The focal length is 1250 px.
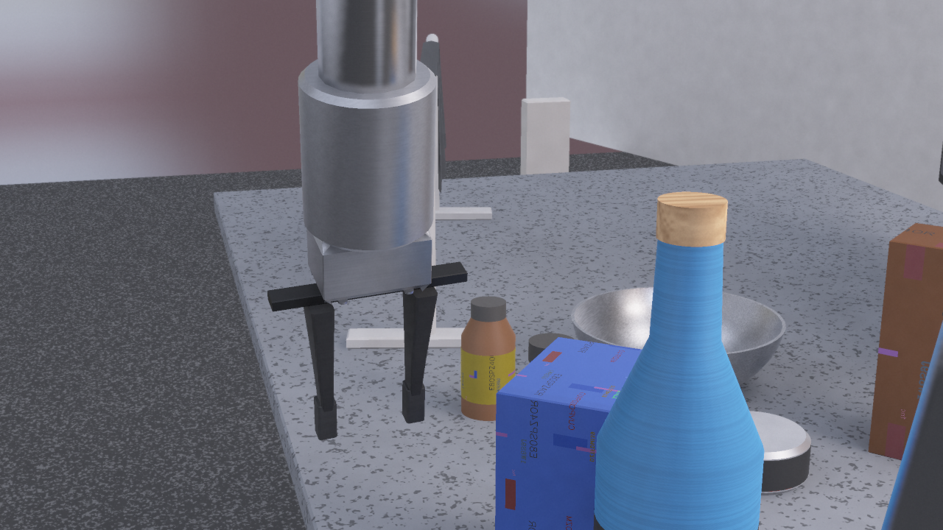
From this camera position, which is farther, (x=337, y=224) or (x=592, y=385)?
(x=592, y=385)

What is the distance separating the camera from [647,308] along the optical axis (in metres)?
1.209

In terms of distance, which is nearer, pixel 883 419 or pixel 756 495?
pixel 756 495

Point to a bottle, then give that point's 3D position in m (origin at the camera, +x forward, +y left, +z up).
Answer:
[485,357], at (1.039, -0.012, -0.077)

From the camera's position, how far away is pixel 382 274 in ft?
2.001

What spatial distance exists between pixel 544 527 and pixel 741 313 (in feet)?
1.880

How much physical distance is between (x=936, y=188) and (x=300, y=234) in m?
3.252

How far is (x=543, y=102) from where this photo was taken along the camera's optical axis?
10.414ft

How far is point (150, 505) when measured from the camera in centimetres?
239.6

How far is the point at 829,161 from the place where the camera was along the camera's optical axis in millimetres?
4692

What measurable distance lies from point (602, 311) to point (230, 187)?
3.981m

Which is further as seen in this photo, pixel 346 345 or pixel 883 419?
pixel 346 345

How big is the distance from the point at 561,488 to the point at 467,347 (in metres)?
0.406

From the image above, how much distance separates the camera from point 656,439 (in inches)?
21.32

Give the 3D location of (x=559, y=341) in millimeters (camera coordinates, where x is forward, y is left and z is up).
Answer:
(719, -51, -44)

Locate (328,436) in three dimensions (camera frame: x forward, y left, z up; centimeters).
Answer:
(66.7, 7.7, -9.2)

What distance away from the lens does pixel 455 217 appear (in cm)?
170.3

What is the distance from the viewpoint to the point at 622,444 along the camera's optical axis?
55.1cm
